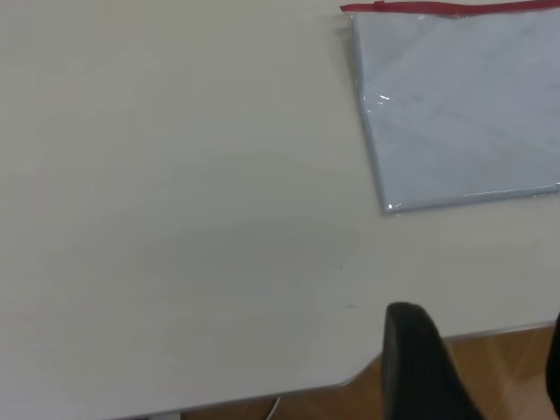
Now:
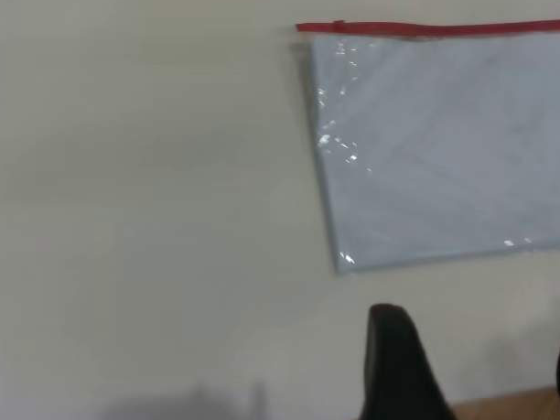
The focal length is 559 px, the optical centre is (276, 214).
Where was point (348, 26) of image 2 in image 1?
[388, 6]
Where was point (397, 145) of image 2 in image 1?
[438, 104]
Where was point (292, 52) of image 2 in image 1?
[337, 35]
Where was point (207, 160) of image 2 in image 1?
[262, 120]
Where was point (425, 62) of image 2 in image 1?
[462, 34]
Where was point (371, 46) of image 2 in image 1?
[409, 22]
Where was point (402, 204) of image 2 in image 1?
[445, 154]
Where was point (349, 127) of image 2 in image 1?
[391, 90]
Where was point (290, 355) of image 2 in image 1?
[341, 284]
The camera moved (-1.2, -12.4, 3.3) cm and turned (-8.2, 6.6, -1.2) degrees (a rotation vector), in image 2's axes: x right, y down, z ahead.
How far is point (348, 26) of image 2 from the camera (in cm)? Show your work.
In image 1: (388, 6)
Lens distortion: small
Corrected for the turn = (388, 6) rotated by (8.2, -6.6, 1.2) degrees = (333, -84)
Shift in y = -84 − 26 = -110 px
Pixels from centre = -84 − 214 = -298 px
Depth = (focal length × move down − pixels from centre × move ahead) ÷ shift = (559 × (-12.4) − (-298) × 3.3) ÷ (-110) = (-6931.6 − (-983.4)) ÷ (-110) = -5948.2 ÷ (-110) = 54.1 cm
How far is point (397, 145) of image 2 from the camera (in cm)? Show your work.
In image 1: (438, 104)
Lens distortion: small
Corrected for the turn = (438, 104) rotated by (8.2, -6.6, 1.2) degrees = (378, 25)
Shift in y = 25 − 145 = -120 px
Pixels from centre = 25 − 214 = -189 px
Depth = (focal length × move down − pixels from centre × move ahead) ÷ shift = (559 × (-12.4) − (-189) × 3.3) ÷ (-120) = (-6931.6 − (-623.7)) ÷ (-120) = -6307.9 ÷ (-120) = 52.6 cm
